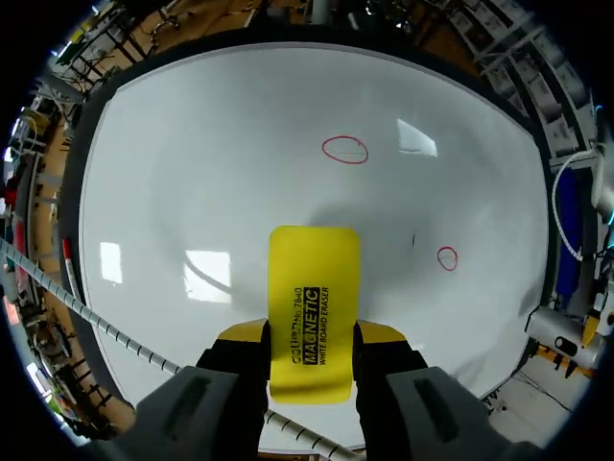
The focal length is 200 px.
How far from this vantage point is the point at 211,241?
16.5cm

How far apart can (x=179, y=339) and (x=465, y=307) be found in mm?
336

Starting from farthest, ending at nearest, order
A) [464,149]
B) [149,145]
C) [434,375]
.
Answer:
[464,149] → [149,145] → [434,375]

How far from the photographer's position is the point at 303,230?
0.097 metres

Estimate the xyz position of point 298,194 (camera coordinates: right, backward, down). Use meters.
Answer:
(-0.011, -0.170, -0.035)

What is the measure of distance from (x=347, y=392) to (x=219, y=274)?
141 millimetres

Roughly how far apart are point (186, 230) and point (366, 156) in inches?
7.13

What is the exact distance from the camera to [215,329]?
0.166 m

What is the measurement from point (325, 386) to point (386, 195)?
0.524ft

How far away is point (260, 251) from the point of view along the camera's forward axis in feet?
0.553

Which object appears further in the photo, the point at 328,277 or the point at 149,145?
the point at 149,145

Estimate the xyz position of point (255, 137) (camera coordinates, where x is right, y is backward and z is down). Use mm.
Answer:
(-52, -166, -90)

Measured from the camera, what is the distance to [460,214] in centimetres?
18.2

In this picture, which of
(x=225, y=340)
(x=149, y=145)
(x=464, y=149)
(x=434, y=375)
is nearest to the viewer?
(x=434, y=375)

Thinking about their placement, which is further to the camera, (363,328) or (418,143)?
(418,143)

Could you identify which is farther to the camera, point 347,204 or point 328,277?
point 347,204

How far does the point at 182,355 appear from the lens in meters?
0.163

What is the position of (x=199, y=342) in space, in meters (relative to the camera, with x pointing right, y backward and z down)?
(-0.117, -0.165, 0.111)

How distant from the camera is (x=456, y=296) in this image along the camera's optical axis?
184mm

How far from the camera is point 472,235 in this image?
0.184 metres

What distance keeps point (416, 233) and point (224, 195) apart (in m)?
0.184

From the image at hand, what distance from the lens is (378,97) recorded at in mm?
173

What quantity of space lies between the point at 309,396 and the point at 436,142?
0.837ft
